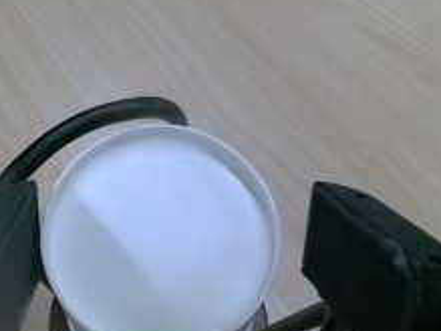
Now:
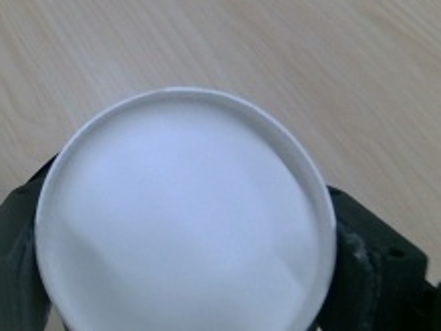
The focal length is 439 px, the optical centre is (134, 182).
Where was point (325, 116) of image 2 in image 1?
[329, 130]
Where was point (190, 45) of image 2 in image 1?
[186, 63]
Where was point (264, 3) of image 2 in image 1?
[260, 22]
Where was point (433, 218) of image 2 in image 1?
out of view
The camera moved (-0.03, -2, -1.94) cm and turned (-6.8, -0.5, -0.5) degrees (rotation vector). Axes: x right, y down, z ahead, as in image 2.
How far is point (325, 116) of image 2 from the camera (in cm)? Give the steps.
In image 1: (329, 130)
Lens distortion: small
With the camera's turn undone = (329, 130) rotated by (6.8, 0.5, 0.5) degrees = (339, 78)
Shift in y = 78 - 116 = -38 px
Pixels from centre = 78 - 182 = -104 px
Depth = (focal length · move down - pixels from centre · move ahead) / shift = (439 · (-2) - (-104) · (-1.94)) / (-38) = (-878 - 201.76) / (-38) = -1079.76 / (-38) = 28.4 cm
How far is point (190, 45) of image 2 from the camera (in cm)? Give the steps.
In image 1: (186, 63)
Lens distortion: small
With the camera's turn undone = (186, 63) rotated by (6.8, 0.5, 0.5) degrees = (193, 5)
Shift in y = 5 - 45 = -40 px
Pixels from centre = 5 - 182 = -177 px
Depth = (focal length · move down - pixels from centre · move ahead) / shift = (439 · (-2) - (-177) · (-1.94)) / (-40) = (-878 - 343.38) / (-40) = -1221.38 / (-40) = 30.5 cm
